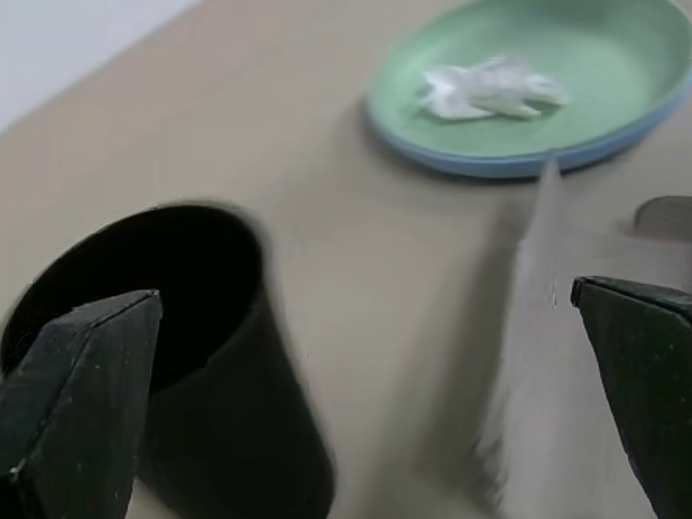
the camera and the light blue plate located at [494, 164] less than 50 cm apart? yes
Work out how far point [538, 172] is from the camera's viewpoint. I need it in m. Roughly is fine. 0.32 m
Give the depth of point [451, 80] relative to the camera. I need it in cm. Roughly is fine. 38 cm
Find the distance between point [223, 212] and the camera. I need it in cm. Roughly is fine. 17 cm
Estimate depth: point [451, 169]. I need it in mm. 330 mm
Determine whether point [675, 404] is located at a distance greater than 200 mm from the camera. no
